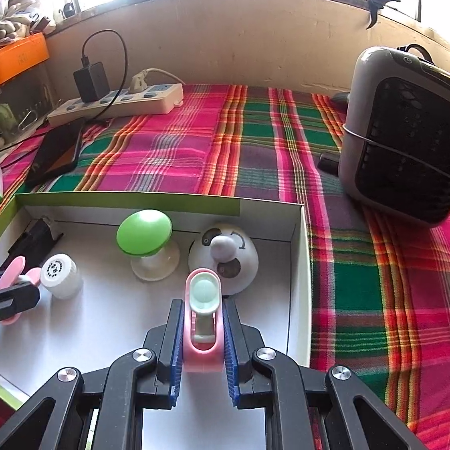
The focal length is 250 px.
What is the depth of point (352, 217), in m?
0.17
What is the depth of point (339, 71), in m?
0.31
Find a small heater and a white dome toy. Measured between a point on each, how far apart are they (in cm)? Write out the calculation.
Small heater: pixel (394, 142), depth ≈ 11.8 cm
White dome toy: pixel (225, 250), depth ≈ 13.1 cm
Gap across the image ≈ 13.9 cm
Depth gap = 13.1 − 11.8 = 1.3 cm
Distance = √(gap across the image² + depth gap²) = √(13.9² + 1.3²) = 14.0 cm
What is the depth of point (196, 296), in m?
0.11
